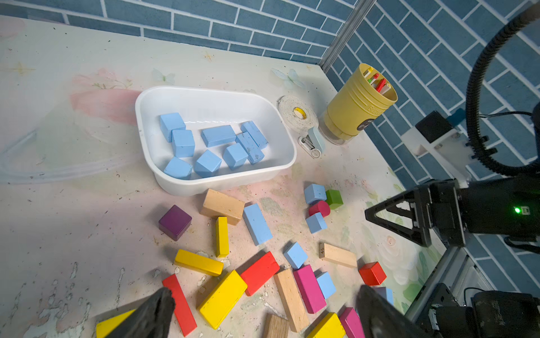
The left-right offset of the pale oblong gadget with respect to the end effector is 11.6 cm to the right.
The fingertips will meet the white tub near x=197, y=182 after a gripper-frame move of 8.8 cm to the left, 2.6 cm down and 15.9 cm forward.
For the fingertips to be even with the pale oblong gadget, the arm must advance 36.8 cm.
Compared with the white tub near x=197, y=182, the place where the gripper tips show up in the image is lower.
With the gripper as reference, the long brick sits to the left.
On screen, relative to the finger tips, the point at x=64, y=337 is lower.
